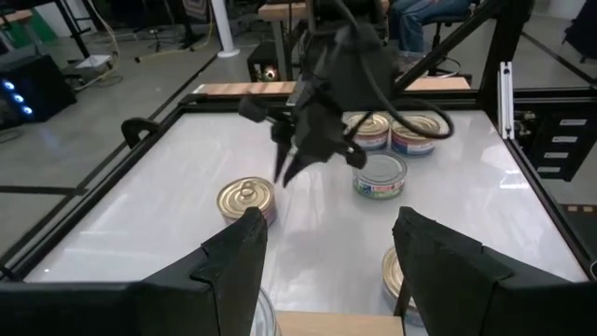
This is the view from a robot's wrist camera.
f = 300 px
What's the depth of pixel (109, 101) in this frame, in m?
about 3.260 meters
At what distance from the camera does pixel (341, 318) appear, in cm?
about 30.0 centimeters
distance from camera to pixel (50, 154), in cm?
about 250.3 centimeters
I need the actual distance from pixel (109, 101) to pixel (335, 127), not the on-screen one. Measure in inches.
about 144.8 inches
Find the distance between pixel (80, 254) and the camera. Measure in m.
about 0.455 meters
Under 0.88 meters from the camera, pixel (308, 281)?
yes
